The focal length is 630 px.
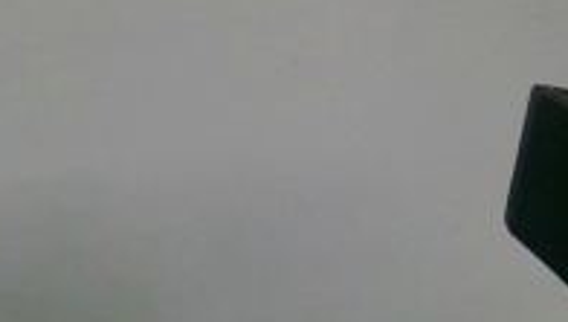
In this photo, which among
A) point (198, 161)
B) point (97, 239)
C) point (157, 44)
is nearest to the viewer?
point (97, 239)

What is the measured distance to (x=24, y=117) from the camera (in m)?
0.185

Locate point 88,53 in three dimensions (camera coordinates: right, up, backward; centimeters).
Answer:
(-6.7, 3.7, -20.6)

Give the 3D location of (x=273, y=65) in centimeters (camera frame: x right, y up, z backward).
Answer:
(-0.4, 3.5, -23.1)

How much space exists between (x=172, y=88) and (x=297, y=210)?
58 mm

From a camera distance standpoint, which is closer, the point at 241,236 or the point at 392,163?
the point at 241,236

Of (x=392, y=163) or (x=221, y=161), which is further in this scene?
(x=392, y=163)

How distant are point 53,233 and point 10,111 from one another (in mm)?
44

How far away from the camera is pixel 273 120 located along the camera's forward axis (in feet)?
0.709

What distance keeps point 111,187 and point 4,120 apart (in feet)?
0.131

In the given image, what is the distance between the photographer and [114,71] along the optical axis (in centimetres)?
20.6

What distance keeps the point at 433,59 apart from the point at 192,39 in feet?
0.318

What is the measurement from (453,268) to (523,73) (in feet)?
0.332

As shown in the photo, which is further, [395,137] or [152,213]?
[395,137]

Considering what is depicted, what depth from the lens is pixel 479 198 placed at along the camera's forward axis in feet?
0.742

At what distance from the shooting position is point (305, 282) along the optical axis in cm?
18.7

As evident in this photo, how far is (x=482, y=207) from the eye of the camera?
22.5 centimetres

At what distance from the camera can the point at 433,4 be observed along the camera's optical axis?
0.278 meters

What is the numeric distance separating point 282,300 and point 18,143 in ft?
0.293

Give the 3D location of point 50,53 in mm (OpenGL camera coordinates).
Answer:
(-79, 36, -201)

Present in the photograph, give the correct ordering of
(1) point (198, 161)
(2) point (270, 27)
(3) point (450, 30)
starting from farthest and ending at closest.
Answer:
(3) point (450, 30) > (2) point (270, 27) > (1) point (198, 161)

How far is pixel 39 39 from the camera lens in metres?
0.203

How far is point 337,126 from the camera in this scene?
0.736 ft
